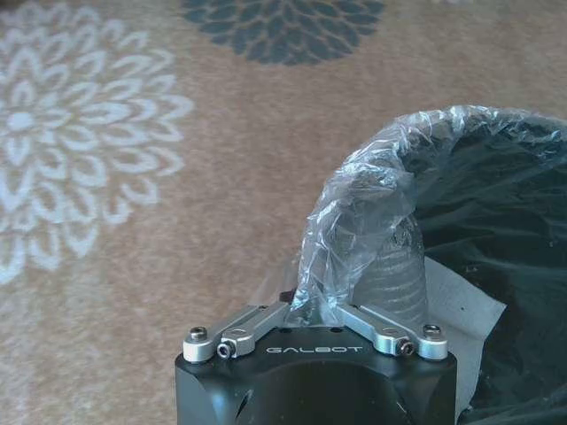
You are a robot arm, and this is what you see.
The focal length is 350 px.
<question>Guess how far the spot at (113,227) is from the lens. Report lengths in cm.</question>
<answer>42.8 centimetres</answer>
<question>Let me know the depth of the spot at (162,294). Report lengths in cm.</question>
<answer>40.5 centimetres</answer>
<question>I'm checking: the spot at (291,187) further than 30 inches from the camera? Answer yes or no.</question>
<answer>no</answer>
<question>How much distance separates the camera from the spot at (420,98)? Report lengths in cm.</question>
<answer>55.3 centimetres</answer>
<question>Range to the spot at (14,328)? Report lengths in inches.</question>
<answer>14.8 inches</answer>
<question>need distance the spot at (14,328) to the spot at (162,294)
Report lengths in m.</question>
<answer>0.157 metres</answer>
